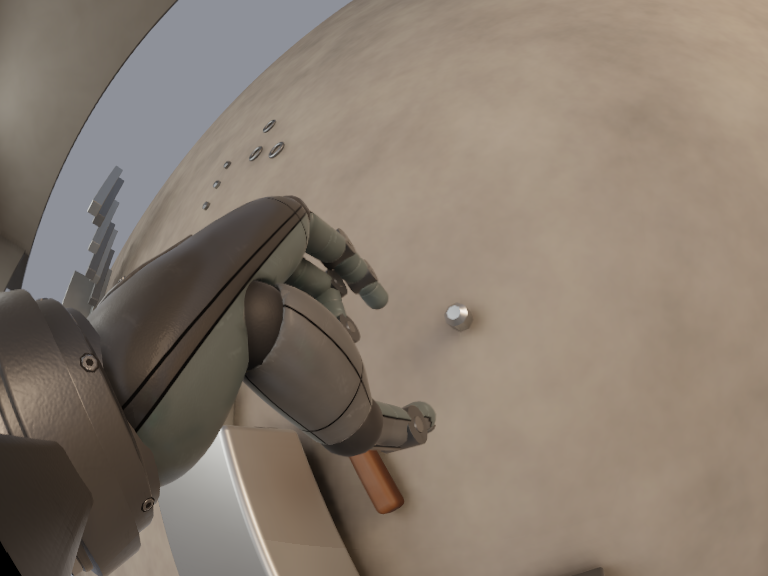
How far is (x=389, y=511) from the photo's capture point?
292mm

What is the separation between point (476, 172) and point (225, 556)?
0.57 meters

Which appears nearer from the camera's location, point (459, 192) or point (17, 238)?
point (459, 192)

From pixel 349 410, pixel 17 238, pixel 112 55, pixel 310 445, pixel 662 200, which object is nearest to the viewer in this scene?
pixel 349 410

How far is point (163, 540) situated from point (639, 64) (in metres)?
1.36

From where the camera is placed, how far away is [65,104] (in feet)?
4.27

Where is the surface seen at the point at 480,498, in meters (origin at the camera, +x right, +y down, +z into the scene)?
(0.095, 0.206, 0.272)

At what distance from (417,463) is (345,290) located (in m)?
0.23

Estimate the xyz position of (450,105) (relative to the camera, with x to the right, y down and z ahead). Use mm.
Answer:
(124, -341, 550)

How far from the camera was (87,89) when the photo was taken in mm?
1337

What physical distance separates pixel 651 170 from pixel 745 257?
15.8 centimetres

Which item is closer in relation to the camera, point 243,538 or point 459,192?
point 243,538

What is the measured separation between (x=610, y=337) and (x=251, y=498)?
381mm

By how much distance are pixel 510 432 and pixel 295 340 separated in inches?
11.00

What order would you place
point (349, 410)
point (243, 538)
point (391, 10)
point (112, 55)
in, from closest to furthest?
point (349, 410), point (243, 538), point (391, 10), point (112, 55)

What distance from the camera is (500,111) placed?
1.556ft

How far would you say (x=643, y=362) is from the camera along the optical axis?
241 millimetres

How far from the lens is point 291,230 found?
0.378 ft

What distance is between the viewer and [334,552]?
0.28 metres

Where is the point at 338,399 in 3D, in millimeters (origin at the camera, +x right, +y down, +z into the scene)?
(-14, 34, 96)

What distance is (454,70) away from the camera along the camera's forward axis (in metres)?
0.60

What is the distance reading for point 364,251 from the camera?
1.650 feet
